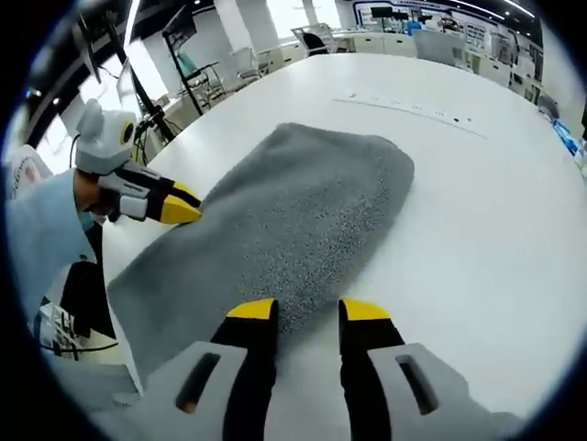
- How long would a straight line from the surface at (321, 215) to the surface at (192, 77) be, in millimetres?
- 1896 mm
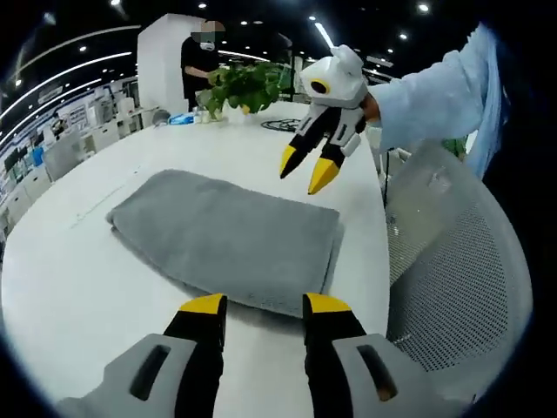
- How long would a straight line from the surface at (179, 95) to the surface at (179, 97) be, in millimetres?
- 34 mm
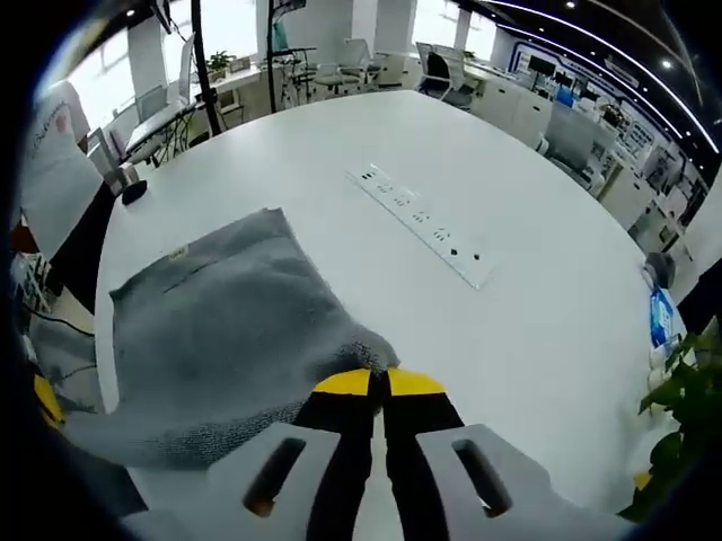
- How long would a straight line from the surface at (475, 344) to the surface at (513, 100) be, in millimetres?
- 2574 mm
